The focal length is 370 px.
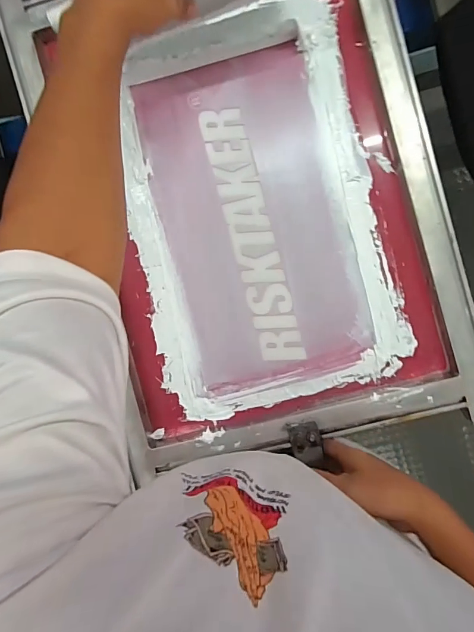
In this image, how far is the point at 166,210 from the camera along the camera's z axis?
49.6 cm

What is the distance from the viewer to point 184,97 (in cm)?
47.3

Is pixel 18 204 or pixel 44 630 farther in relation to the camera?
pixel 18 204

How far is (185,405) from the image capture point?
52.5 cm

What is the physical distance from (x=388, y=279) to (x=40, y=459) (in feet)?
1.39

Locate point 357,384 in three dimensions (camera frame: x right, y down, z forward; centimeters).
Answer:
(16.1, 8.7, 49.6)

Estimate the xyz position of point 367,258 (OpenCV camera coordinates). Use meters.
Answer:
(0.171, -0.077, 0.471)

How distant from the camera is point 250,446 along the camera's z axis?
1.627 ft

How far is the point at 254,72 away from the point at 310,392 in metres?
0.42

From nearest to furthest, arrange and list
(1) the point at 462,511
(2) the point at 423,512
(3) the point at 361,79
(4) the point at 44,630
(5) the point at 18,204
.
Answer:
(4) the point at 44,630 < (5) the point at 18,204 < (2) the point at 423,512 < (3) the point at 361,79 < (1) the point at 462,511

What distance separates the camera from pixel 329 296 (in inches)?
19.16

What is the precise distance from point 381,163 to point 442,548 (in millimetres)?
419

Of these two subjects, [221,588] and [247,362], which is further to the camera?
[247,362]

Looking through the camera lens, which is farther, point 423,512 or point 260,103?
point 260,103

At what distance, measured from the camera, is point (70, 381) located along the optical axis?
0.21 meters

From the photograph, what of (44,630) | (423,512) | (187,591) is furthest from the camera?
(423,512)

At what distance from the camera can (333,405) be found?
1.574ft

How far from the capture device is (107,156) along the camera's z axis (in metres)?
0.30

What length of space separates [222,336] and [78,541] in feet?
1.14

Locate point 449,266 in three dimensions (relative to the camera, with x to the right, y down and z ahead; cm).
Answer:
(26.0, -6.3, 43.8)

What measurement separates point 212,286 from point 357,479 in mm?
283

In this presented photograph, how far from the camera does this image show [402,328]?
0.48 metres

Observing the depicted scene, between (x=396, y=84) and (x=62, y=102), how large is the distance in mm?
368
